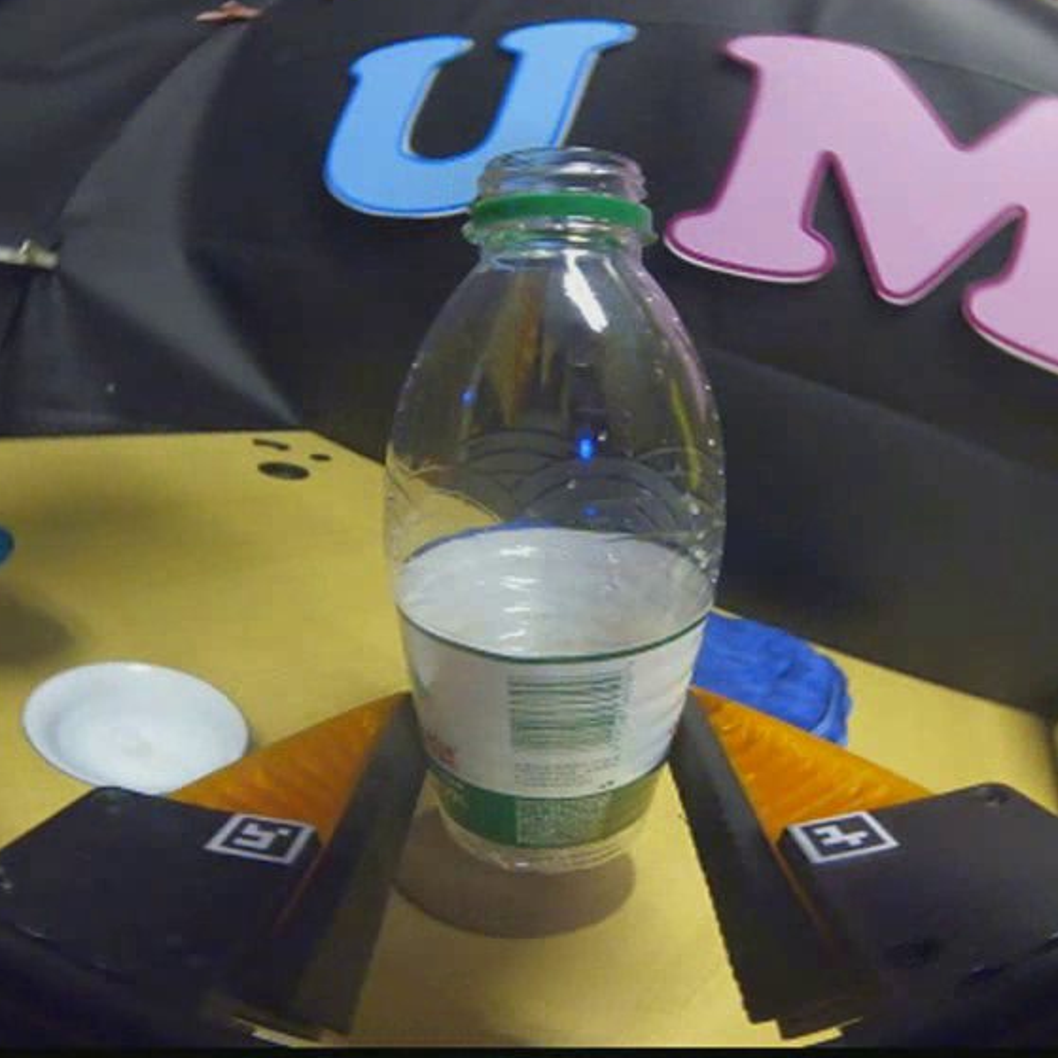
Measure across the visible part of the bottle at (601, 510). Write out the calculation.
Real span ≈ 6.1 cm
Endpoints: (387, 510), (723, 510)
Span in the image = 723 - 387 = 336 px
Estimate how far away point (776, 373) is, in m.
0.406
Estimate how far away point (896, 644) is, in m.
0.432
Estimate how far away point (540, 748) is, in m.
0.104
